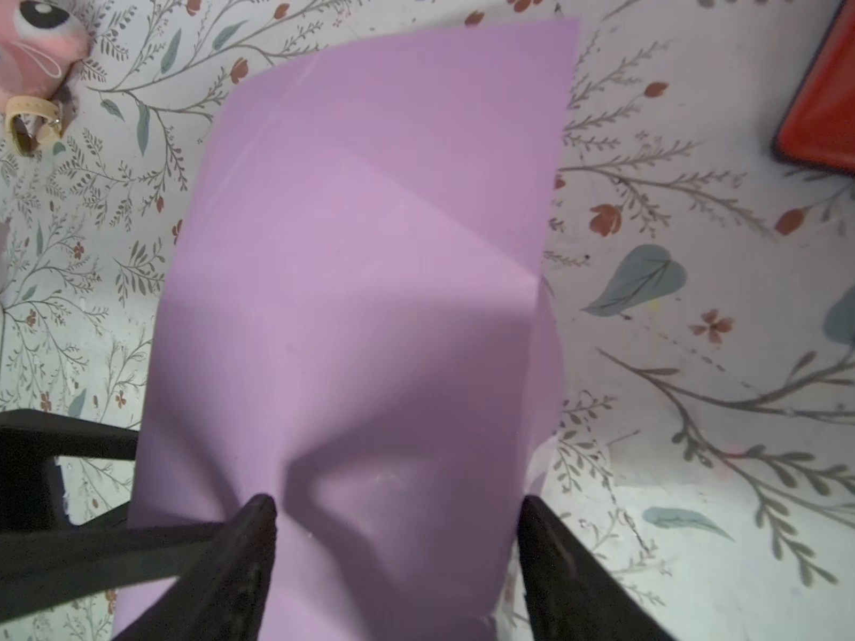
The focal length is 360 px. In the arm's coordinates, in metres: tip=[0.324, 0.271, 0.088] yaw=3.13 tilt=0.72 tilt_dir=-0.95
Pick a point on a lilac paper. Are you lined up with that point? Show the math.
Lilac paper: pixel (355, 383)
Going straight down, the gripper lands at: (393, 516)
Error right in the image ≈ -0.001 m
Error up in the image ≈ 0.033 m
Image right, in the arm's axes = (cos(yaw), sin(yaw)) = (cos(3.13), sin(3.13)) = (-1.000, 0.012)
Image up, in the arm's axes = (-sin(yaw), cos(yaw)) = (-0.012, -1.000)
Move = error right · image right + error up · image up = -0.001 · (-1.000, 0.012) + 0.033 · (-0.012, -1.000) = (0.001, -0.033) m
Target = tip + move = (0.324, 0.271) + (0.001, -0.033) = (0.325, 0.238) m
Length of the move = √(0.001² + (-0.033)²) = 0.033 m
Lined up (within 0.02 m)? 0.033 ≥ 0.02, so no
